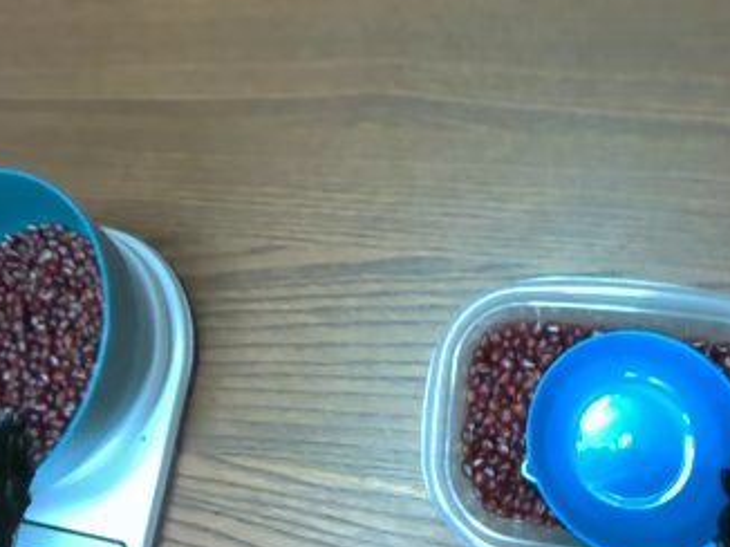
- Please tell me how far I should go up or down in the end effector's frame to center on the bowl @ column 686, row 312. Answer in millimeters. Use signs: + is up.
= -103
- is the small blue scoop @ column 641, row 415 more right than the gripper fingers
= Yes
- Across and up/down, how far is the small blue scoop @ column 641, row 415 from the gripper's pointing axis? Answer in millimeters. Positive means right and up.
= 106, -145
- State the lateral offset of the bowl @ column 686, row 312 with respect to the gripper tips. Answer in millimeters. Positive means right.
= 123
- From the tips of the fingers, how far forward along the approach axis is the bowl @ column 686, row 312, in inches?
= 7.2
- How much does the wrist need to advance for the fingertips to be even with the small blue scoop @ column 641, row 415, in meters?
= 0.168
